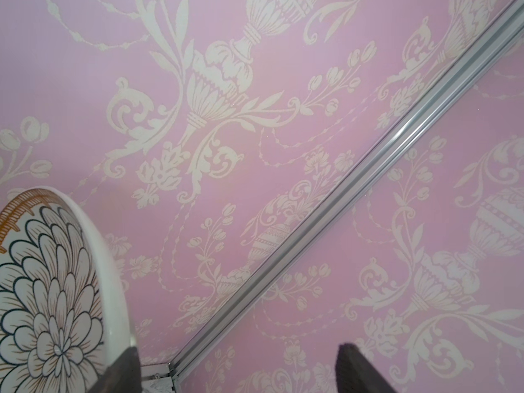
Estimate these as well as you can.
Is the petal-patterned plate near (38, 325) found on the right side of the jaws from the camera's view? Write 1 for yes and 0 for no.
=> 0
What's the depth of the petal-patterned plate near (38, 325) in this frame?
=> The camera's distance to the petal-patterned plate near (38, 325) comes out to 214 mm.
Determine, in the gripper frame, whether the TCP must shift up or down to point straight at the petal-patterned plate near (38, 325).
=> To aim directly at the petal-patterned plate near (38, 325), the end effector must shift, in its own frame, down.
